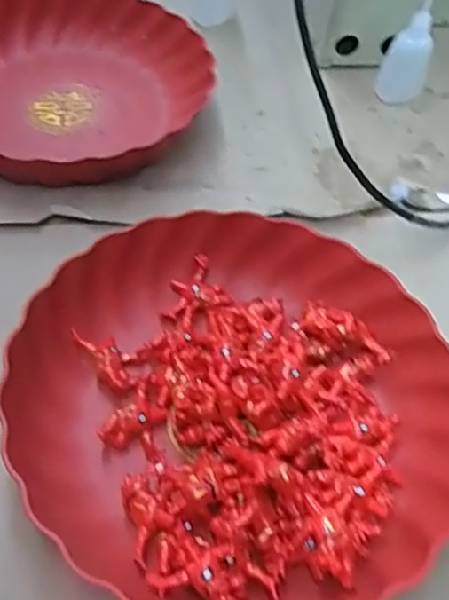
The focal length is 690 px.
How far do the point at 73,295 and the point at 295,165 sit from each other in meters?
0.24

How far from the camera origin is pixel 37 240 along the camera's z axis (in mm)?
483

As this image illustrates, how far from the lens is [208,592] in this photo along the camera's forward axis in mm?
327

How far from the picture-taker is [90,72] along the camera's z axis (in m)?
0.63

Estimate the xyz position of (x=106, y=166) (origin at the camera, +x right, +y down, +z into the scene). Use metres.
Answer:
(-0.086, -0.097, 0.488)

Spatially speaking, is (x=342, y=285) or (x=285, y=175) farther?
(x=285, y=175)

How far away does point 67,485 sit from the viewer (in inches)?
14.35

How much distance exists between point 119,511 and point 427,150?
417 millimetres

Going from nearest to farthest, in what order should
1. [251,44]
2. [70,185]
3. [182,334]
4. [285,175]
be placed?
[182,334], [70,185], [285,175], [251,44]

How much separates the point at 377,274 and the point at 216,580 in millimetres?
207

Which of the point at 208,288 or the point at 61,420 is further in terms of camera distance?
the point at 208,288

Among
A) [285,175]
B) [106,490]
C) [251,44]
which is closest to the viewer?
[106,490]

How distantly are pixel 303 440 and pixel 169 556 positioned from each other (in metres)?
0.09

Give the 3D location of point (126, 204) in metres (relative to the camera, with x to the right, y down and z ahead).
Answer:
(-0.074, -0.072, 0.509)

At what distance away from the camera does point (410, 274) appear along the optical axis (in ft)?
1.72

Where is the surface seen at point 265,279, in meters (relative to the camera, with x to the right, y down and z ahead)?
(0.027, -0.015, 0.470)

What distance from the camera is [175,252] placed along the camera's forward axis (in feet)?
1.46

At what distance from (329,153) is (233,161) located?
0.09 metres

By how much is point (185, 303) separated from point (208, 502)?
0.444 feet

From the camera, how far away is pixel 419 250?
0.52m

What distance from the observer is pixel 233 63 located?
25.88 inches

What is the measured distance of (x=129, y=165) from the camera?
50.6 centimetres

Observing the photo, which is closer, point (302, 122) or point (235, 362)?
point (235, 362)
